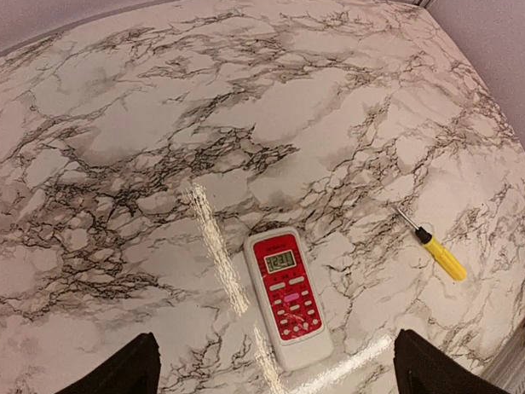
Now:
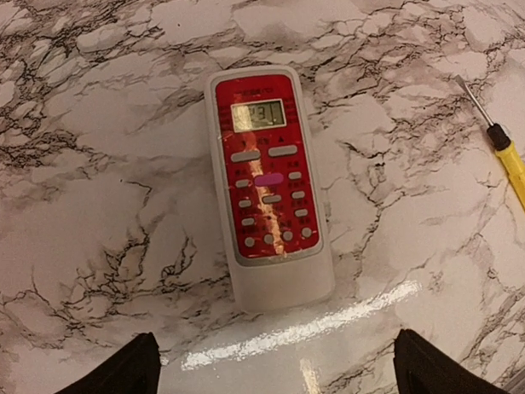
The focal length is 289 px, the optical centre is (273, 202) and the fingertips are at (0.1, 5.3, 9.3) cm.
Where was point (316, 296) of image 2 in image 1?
[324, 355]
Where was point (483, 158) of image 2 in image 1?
[414, 250]
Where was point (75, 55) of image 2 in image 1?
[139, 216]
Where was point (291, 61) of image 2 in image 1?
[289, 218]
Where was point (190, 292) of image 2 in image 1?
[251, 365]
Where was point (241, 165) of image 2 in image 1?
[275, 291]
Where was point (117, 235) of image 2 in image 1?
[199, 339]
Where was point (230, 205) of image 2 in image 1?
[273, 315]
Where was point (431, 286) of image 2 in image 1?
[390, 336]
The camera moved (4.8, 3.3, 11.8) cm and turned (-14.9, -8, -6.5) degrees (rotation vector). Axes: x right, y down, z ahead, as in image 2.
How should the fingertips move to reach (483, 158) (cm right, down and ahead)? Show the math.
Match in image 1: (414, 250)
Lens distortion: too large to triangulate
Depth ≈ 18.1 cm
Right of the camera ≈ 16.2 cm
Down from the camera ≈ -3.4 cm
From the fingertips = (right, down, depth) − fingertips = (16.2, -3.4, 18.1) − (0.1, 5.3, 9.3) = (16.1, -8.7, 8.8) cm
Is that point where the fingertips would close? no
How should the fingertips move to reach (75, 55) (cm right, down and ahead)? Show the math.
Match in image 1: (139, 216)
Lens distortion: too large to triangulate
Depth ≈ 15.1 cm
Right of the camera ≈ -13.9 cm
Down from the camera ≈ -10.2 cm
From the fingertips = (right, down, depth) − fingertips = (-13.9, -10.2, 15.1) − (0.1, 5.3, 9.3) = (-14.0, -15.5, 5.8) cm
Is that point where the fingertips would close? no
